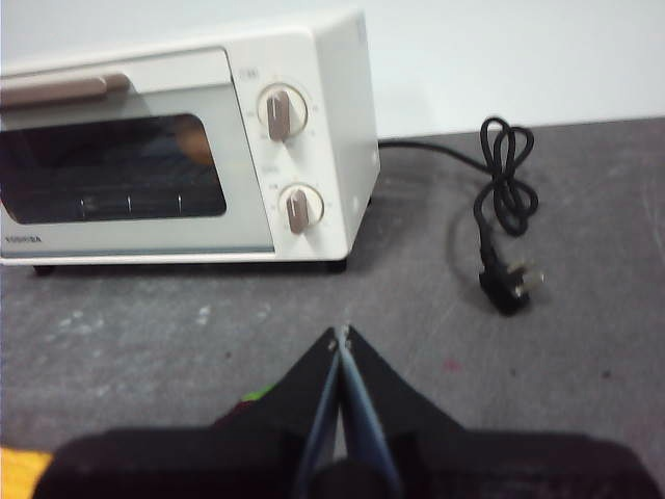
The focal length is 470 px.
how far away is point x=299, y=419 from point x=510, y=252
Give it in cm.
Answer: 36.8 centimeters.
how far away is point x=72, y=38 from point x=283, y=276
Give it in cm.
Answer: 60.2 centimeters.
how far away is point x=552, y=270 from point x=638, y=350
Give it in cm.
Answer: 10.0 centimeters.
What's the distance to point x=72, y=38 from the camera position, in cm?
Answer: 74.0 centimeters.
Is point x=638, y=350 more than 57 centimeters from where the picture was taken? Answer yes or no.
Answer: No.
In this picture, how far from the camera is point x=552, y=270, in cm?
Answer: 38.1 centimeters.
